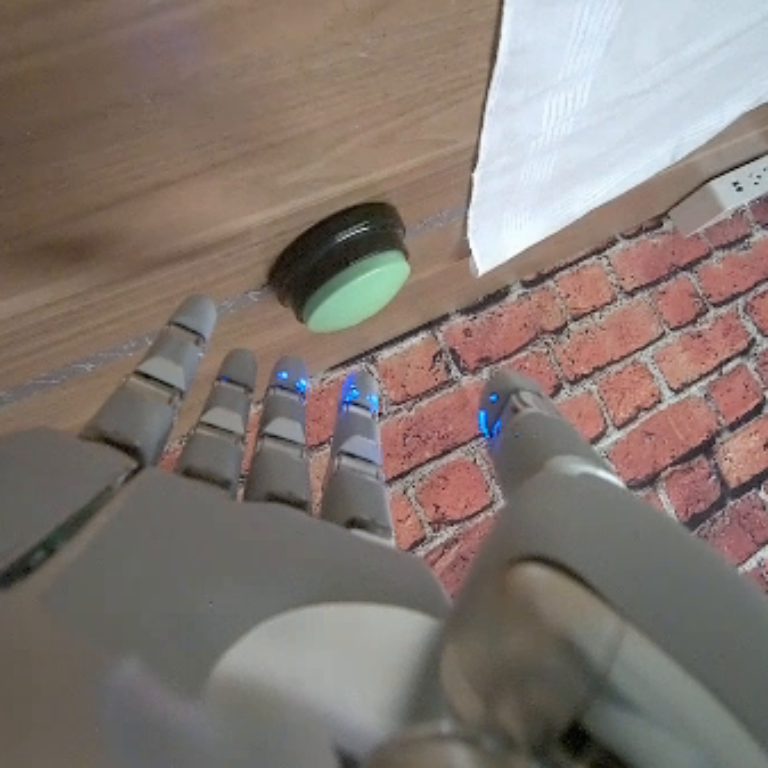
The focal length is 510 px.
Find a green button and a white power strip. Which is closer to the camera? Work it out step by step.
Green button: pixel (347, 279), depth ~ 27.7 cm
White power strip: pixel (734, 185), depth ~ 68.2 cm
Compare the depths: 27.7 < 68.2
Answer: green button
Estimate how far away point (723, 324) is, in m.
0.724
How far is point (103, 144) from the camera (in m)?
0.157
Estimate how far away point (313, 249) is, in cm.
27.3
